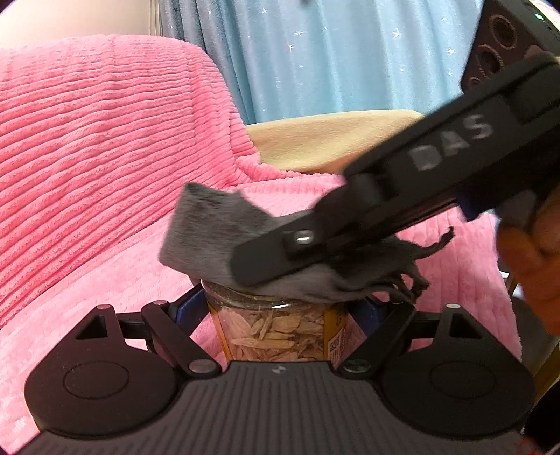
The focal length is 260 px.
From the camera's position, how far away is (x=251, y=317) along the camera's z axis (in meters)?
0.108

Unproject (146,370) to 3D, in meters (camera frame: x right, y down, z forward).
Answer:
(-0.033, 0.034, 0.055)

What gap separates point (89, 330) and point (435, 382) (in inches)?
4.29

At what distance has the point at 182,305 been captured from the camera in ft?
0.360

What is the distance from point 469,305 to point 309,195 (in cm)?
37.4

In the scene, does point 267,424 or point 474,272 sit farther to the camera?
point 474,272

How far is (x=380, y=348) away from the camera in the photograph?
0.229 ft

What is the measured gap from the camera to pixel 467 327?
73mm

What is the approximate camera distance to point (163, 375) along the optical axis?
5.5 cm

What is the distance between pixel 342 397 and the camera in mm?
49

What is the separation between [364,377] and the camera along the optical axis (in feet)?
0.186

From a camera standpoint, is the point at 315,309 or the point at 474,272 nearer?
the point at 315,309

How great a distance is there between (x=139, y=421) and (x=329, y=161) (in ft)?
1.977

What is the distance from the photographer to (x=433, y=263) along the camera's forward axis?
0.280m

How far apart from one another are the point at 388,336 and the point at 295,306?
0.137 feet

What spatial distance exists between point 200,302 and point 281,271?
51 millimetres

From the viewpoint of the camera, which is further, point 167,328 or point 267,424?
point 167,328

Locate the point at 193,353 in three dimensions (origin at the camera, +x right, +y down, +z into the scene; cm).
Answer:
(-2.4, 3.4, 6.8)

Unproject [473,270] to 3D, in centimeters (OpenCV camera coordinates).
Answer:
(23.0, 4.3, 25.1)

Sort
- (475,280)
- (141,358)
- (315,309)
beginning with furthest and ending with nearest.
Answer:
(475,280) > (315,309) > (141,358)

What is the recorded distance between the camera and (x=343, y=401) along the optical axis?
0.048m

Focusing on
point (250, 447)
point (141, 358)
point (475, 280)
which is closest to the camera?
point (250, 447)

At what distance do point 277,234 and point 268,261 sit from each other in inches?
0.42
